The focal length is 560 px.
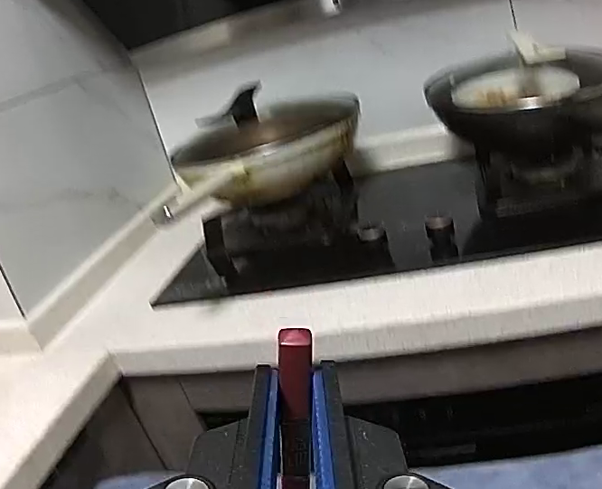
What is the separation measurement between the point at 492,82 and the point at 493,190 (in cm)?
19.3

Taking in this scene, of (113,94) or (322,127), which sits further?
(113,94)

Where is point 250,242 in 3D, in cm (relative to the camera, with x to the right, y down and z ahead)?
(-8.1, -0.3, 90.1)

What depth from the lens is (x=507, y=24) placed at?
97.6cm

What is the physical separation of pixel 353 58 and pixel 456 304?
25.17 inches

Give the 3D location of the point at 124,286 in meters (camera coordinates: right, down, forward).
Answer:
(-0.304, 0.072, 0.930)

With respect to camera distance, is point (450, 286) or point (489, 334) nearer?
point (489, 334)

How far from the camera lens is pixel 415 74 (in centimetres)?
106.1

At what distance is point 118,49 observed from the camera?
1.104 m

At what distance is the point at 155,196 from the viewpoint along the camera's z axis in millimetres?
1186

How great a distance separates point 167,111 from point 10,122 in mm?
467

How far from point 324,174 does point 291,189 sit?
0.059m

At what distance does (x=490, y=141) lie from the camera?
766mm

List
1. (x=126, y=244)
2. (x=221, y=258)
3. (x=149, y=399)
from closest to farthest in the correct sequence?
(x=149, y=399) → (x=221, y=258) → (x=126, y=244)

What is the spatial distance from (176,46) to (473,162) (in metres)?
0.632

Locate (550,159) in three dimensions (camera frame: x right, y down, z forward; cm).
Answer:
(37.9, -12.9, 78.8)

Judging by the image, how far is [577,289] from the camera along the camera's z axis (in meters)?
0.565

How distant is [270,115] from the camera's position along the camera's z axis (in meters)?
0.887

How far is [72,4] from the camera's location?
3.150ft

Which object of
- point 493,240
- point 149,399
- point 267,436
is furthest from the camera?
point 149,399

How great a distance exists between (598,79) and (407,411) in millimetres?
540

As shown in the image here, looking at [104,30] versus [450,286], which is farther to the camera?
[104,30]

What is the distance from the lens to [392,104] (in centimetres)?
109.7
